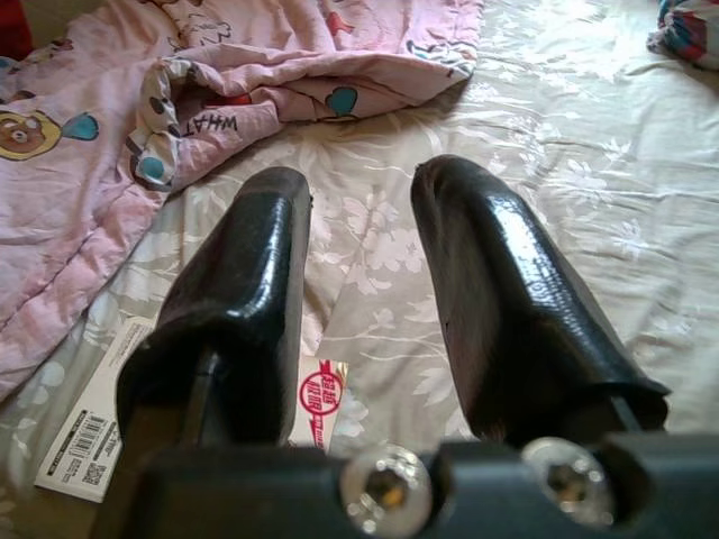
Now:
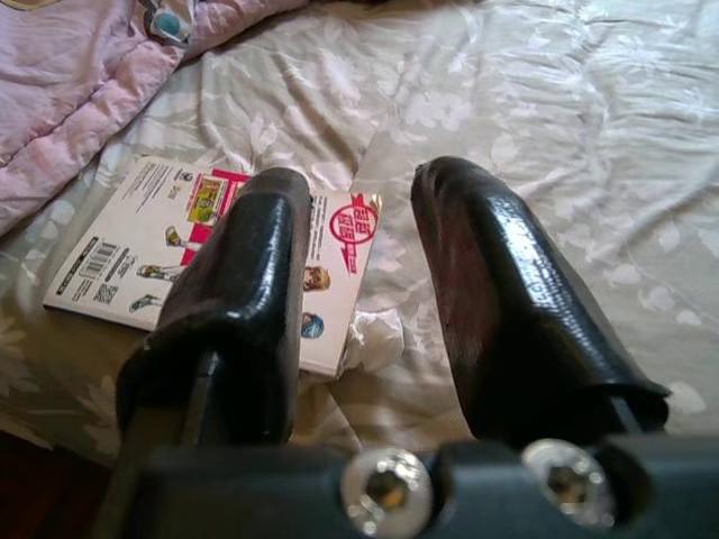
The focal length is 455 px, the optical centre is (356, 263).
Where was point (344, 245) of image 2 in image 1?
[312, 416]
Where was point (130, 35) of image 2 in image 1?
[117, 180]
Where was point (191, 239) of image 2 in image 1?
hidden
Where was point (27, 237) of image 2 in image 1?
[19, 403]
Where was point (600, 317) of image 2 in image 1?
on the gripper
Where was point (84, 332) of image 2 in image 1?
[72, 509]
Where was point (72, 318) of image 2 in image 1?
[61, 496]
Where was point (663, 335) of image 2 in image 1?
hidden
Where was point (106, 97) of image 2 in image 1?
[94, 250]
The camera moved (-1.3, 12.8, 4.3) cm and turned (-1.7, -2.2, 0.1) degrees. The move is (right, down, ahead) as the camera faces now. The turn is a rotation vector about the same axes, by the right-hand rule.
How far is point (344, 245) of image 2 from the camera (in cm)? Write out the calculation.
Same point in image 1: (312, 416)
Lens distortion: small
Without the rotation = (312, 416) rotated by (1.7, 2.2, -0.1) degrees = (330, 401)
Disparity in y = 401 - 245 = 156 px
Pixels from centre = 401 - 263 = 138 px
Depth = (focal length × move down - pixels from centre × move ahead) / disparity = (455 × 12.8 - 138 × 4.3) / 156 = (5824 - 593.4) / 156 = 5230.6 / 156 = 33.5 cm
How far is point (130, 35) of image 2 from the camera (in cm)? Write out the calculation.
Same point in image 1: (117, 180)
Lens distortion: small
Without the rotation = (117, 180) rotated by (1.7, 2.2, -0.1) degrees = (137, 168)
Disparity in y = 168 - 35 = 133 px
Pixels from centre = 168 - 263 = -95 px
Depth = (focal length × move down - pixels from centre × move ahead) / disparity = (455 × 12.8 - (-95) × 4.3) / 133 = (5824 - (-408.5)) / 133 = 6232.5 / 133 = 46.9 cm
